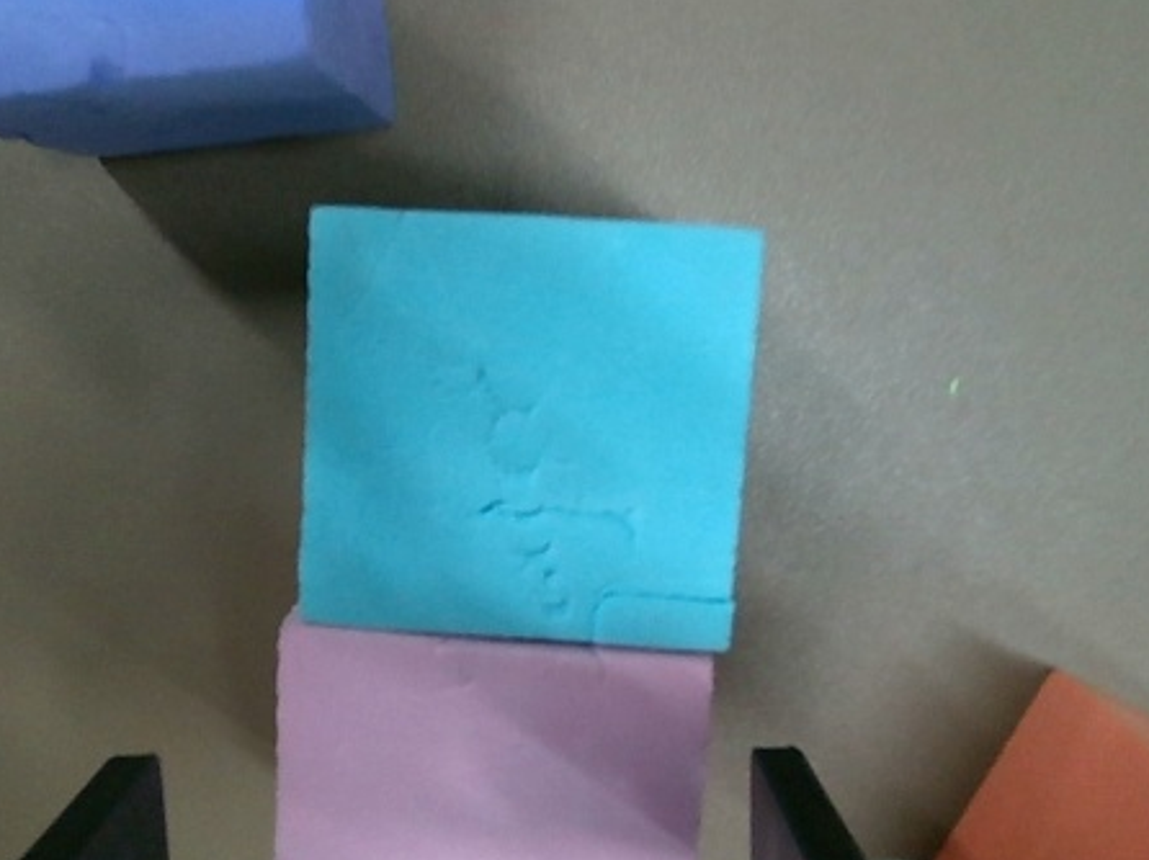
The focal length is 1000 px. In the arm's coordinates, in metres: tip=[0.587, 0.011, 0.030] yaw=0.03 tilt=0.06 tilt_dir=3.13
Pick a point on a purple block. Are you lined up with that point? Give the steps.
Purple block: pixel (495, 796)
Where the gripper would land: (460, 763)
Gap right in the picture: about 0.008 m
Gap up in the picture: about 0.007 m, ignoring height (the point only appears below the landing spot because of the viewpoint)
Picture right, in the arm's axes = (cos(yaw), sin(yaw)) = (cos(0.03), sin(0.03)) = (1.000, 0.030)
Picture up, in the arm's axes = (-sin(yaw), cos(yaw)) = (-0.030, 1.000)
Move = gap right * picture right + gap up * picture up = 0.008 * (1.000, 0.030) + 0.007 * (-0.030, 1.000) = (0.008, 0.007) m
Goal = tip + move = (0.587, 0.011) + (0.008, 0.007) = (0.595, 0.018) m
Length of the move = sqrt(0.008^2 + 0.007^2) = 0.011 m
Lined up (within 0.02 m)? 0.011 < 0.02, so yes
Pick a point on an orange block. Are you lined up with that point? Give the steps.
Orange block: pixel (1101, 820)
Where the gripper would land: (460, 763)
Gap right in the picture: about 0.106 m
Gap up in the picture: about -0.010 m
Picture right, in the arm's axes = (cos(yaw), sin(yaw)) = (cos(0.03), sin(0.03)) = (1.000, 0.030)
Picture up, in the arm's axes = (-sin(yaw), cos(yaw)) = (-0.030, 1.000)
Move = gap right * picture right + gap up * picture up = 0.106 * (1.000, 0.030) + (-0.010) * (-0.030, 1.000) = (0.106, -0.007) m
Goal = tip + move = (0.587, 0.011) + (0.106, -0.007) = (0.693, 0.004) m
Length of the move = sqrt(0.106^2 + (-0.007)^2) = 0.106 m
Lined up (within 0.02 m)? 0.106 >= 0.02, so no
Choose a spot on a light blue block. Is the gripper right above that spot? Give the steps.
Light blue block: pixel (529, 382)
Where the gripper would land: (460, 763)
Gap right in the picture: about 0.013 m
Gap up in the picture: about 0.065 m
Picture right, in the arm's axes = (cos(yaw), sin(yaw)) = (cos(0.03), sin(0.03)) = (1.000, 0.030)
Picture up, in the arm's axes = (-sin(yaw), cos(yaw)) = (-0.030, 1.000)
Move = gap right * picture right + gap up * picture up = 0.013 * (1.000, 0.030) + 0.065 * (-0.030, 1.000) = (0.011, 0.065) m
Goal = tip + move = (0.587, 0.011) + (0.011, 0.065) = (0.598, 0.076) m
Length of the move = sqrt(0.011^2 + 0.065^2) = 0.066 m
Lined up (within 0.02 m)? 0.066 >= 0.02, so no
